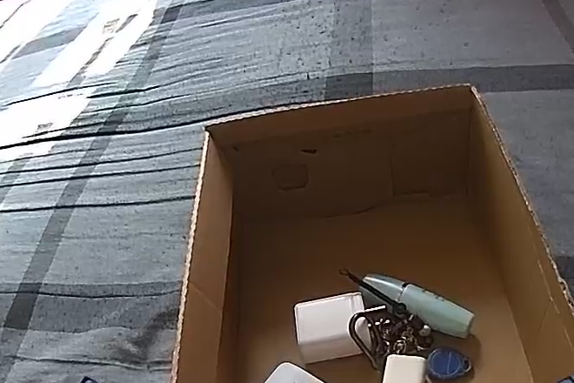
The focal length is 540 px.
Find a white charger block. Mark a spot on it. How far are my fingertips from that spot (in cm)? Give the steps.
Where the fingertips would meet: pixel (322, 365), depth: about 13.1 cm
White charger block: pixel (321, 321), depth: about 37.7 cm
Forward = object depth - fingertip depth = 37.7 - 13.1 = 24.6 cm
Right of the fingertips: about -0.1 cm
Down from the fingertips: about 3.3 cm
Straight-line distance = sqrt(forward^2 + right^2 + down^2) = sqrt(24.6^2 + (-0.1)^2 + 3.3^2) = 24.8 cm
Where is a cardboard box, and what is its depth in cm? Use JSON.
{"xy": [403, 184], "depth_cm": 46.6}
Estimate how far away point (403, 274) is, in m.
0.43
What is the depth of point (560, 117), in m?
0.54
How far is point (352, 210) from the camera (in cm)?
47.8
